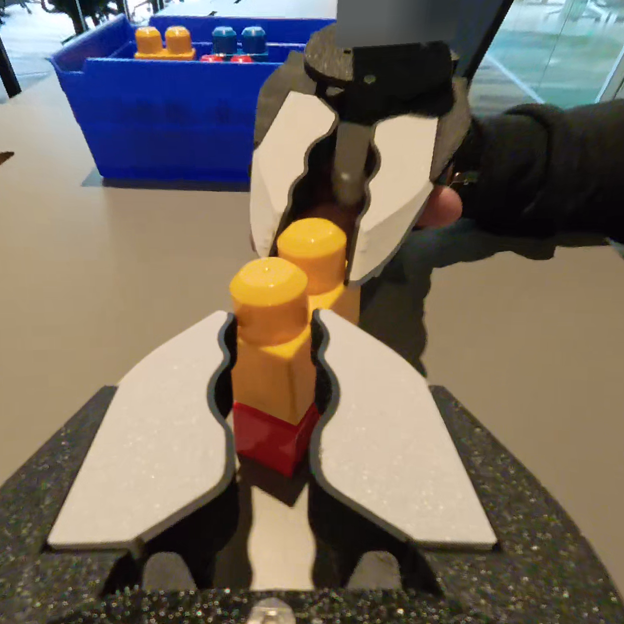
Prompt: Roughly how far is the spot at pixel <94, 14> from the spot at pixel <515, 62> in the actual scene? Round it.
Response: 3.86 meters or so.

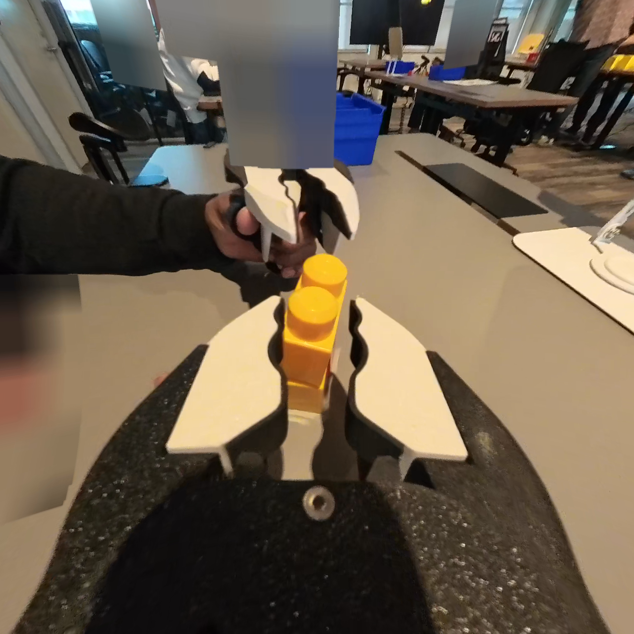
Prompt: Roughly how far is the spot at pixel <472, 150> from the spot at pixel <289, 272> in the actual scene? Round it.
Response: 3.28 meters or so.

